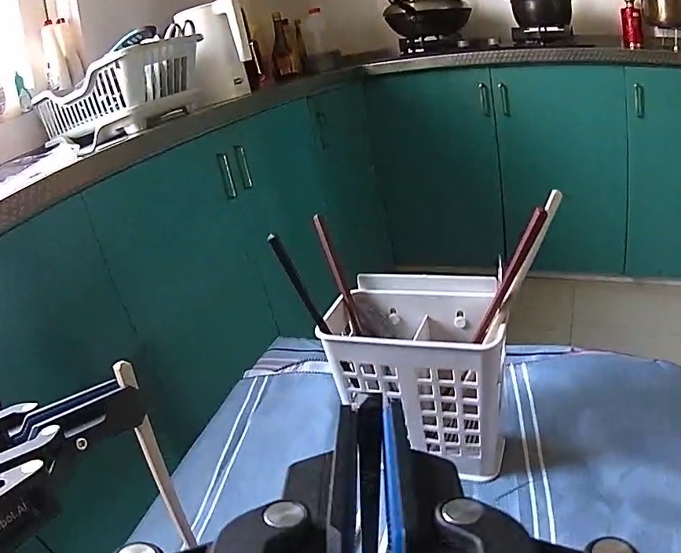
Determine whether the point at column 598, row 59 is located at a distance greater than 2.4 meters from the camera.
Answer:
no
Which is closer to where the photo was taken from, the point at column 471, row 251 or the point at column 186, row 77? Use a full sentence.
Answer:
Of the point at column 471, row 251 and the point at column 186, row 77, the lower depth value goes to the point at column 186, row 77.
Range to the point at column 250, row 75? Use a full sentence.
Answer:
The distance between the lens and the point at column 250, row 75 is 1.169 meters.
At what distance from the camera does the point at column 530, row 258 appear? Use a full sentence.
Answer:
The range from the camera to the point at column 530, row 258 is 0.308 meters.
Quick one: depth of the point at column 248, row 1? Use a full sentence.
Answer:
Relative to the camera, the point at column 248, row 1 sits at a depth of 1.623 meters.
